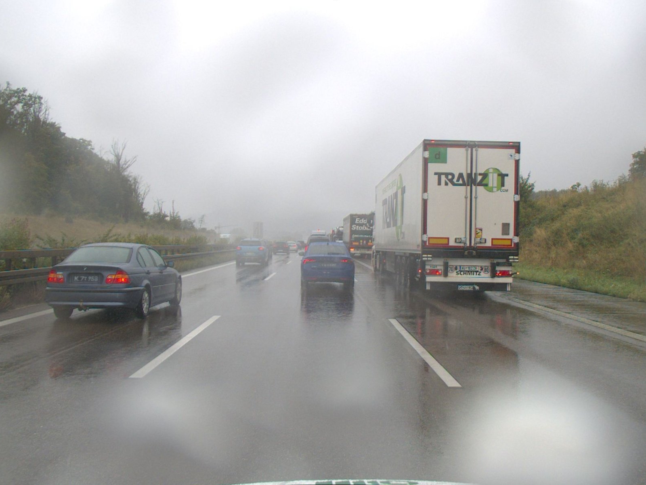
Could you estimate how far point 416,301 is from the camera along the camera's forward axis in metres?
17.0

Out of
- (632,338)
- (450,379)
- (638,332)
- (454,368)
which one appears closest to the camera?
(450,379)

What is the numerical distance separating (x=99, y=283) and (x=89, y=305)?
400mm

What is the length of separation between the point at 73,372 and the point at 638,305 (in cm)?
1485

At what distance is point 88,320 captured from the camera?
11.5 metres

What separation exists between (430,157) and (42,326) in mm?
10125

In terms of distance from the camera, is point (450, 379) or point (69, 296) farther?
point (69, 296)

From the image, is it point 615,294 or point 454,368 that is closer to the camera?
point 454,368

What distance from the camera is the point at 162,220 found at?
458 inches

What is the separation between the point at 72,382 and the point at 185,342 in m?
2.94

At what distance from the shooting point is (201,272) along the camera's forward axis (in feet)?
103

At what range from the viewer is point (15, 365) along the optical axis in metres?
11.3

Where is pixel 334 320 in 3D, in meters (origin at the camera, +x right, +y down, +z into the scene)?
(0.35, 2.31, 20.25)

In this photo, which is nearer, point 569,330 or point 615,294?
point 569,330

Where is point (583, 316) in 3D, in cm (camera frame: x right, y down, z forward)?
(549, 148, 1366)

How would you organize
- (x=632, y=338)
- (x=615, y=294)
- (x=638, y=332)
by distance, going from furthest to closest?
(x=615, y=294)
(x=638, y=332)
(x=632, y=338)

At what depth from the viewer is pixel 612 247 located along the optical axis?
29.7 meters

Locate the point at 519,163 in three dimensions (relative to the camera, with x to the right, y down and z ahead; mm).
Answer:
(5175, -1966, 17045)

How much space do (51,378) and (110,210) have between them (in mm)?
2962

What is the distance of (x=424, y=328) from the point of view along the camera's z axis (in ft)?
55.3

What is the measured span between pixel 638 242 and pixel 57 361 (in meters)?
24.3

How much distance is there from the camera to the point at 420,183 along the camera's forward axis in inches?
672

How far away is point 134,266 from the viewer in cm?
1171
